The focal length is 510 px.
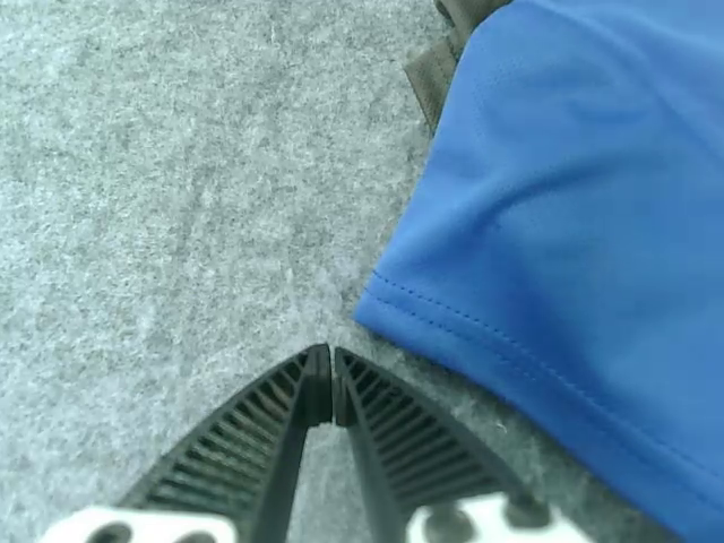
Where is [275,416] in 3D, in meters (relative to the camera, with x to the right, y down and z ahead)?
(-0.016, 0.031, 0.106)

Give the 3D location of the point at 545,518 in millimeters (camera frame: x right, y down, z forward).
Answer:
(28, 37, 75)

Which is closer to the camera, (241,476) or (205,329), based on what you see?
(241,476)

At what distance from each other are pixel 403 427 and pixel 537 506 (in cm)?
2.9

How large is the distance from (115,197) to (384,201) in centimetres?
9.2

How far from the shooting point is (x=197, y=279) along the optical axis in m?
0.171

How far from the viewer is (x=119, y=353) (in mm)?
168

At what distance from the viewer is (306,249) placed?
0.171m

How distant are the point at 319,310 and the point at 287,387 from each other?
0.054m

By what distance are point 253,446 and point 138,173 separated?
11.9 cm

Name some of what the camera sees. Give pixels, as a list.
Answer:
- blue shirt [576,227]

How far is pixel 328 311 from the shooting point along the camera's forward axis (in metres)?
0.168

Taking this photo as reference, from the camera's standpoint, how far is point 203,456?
3.65 inches

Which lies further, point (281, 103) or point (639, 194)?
point (281, 103)

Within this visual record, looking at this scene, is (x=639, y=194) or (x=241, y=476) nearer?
(x=241, y=476)

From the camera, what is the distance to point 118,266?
0.173m

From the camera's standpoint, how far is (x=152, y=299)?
0.170 m

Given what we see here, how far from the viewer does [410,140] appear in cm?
17.5
